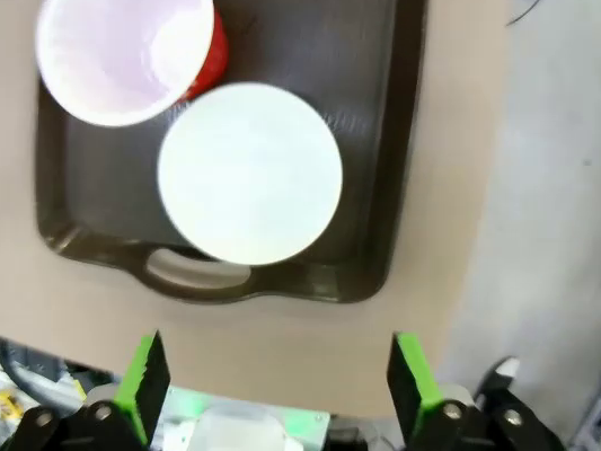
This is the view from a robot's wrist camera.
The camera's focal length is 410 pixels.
How far does the camera sit from the bowl at (250, 173)? Measure in cm. A rough figure will do. Digits only. 25
